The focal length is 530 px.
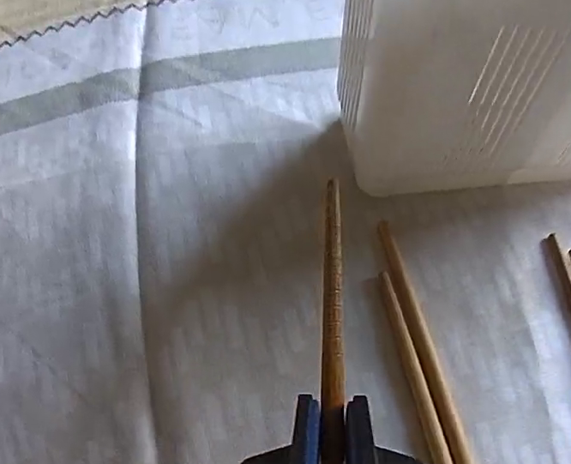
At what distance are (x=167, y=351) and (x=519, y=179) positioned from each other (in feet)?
0.52

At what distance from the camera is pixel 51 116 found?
0.24 meters

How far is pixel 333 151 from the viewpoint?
0.22 m

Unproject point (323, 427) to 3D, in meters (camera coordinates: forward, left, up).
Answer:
(0.111, -0.008, -0.043)

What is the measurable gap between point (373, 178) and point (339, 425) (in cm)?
11.1

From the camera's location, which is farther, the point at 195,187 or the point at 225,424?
the point at 195,187

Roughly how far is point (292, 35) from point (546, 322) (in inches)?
7.18

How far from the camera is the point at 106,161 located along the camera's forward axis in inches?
8.77

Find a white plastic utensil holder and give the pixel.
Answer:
[514,32]

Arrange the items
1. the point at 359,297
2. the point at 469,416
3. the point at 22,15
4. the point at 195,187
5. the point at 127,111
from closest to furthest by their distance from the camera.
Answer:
1. the point at 469,416
2. the point at 359,297
3. the point at 195,187
4. the point at 127,111
5. the point at 22,15

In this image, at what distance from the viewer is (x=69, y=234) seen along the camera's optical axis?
8.14 inches

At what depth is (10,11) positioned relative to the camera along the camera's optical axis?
0.920 ft

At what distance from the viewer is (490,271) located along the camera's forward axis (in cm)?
19.8

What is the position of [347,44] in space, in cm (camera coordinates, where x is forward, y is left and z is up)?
(18.4, -2.2, 6.9)

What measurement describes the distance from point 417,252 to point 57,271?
14.3 cm

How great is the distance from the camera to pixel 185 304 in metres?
0.19

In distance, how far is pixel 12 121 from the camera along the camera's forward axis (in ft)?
0.78

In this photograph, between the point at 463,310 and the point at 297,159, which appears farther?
the point at 297,159
